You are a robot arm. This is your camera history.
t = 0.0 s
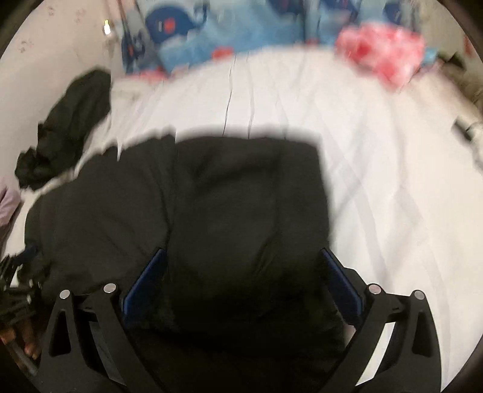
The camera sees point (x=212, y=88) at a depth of 48.3cm.
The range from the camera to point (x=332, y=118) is 28.6cm.
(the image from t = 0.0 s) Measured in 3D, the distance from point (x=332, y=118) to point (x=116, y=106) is 73.1cm.
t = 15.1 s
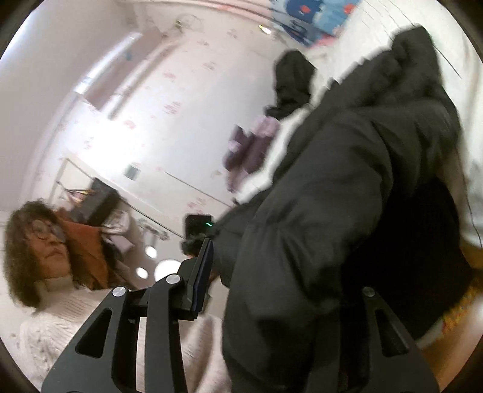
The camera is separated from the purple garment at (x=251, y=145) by 86.9cm.
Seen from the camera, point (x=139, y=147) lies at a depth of 121.8cm.
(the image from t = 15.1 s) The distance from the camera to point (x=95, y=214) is 94.6cm.
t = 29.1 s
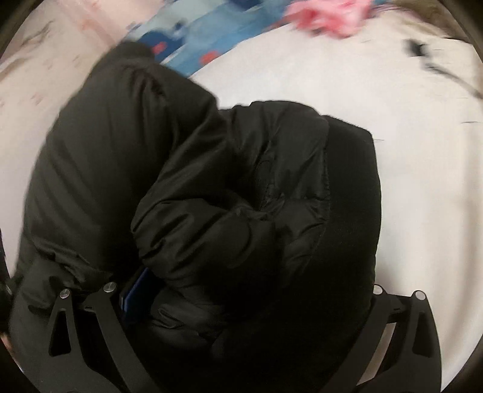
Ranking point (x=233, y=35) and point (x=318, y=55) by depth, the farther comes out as point (x=233, y=35).
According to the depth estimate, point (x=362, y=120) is 18.2cm from the camera.
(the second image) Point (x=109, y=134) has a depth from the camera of 118.3cm.
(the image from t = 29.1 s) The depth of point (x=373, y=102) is 18.2cm.
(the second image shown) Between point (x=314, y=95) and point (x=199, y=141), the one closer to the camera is point (x=314, y=95).
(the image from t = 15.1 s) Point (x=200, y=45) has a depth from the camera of 130.7cm.
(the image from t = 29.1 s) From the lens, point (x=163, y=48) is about 68.0cm away.
